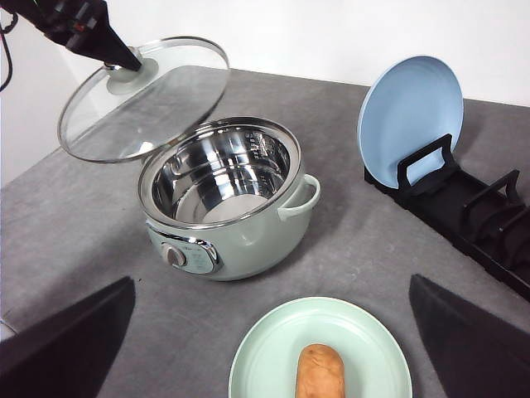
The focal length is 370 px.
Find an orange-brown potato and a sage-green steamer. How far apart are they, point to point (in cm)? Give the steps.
Orange-brown potato: at (322, 371), depth ≈ 39.9 cm
Sage-green steamer: at (242, 242), depth ≈ 47.6 cm
Gap across the image ≈ 15.7 cm
Depth gap = 47.6 - 39.9 = 7.7 cm
Straight-line distance = sqrt(gap across the image^2 + depth gap^2) = sqrt(15.7^2 + 7.7^2) = 17.5 cm
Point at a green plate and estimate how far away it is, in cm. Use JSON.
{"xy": [263, 357], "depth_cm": 45.9}
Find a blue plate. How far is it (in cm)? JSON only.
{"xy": [410, 103], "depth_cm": 58.2}
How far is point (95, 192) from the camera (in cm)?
76.3
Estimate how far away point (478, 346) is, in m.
0.082
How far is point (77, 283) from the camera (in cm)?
60.3
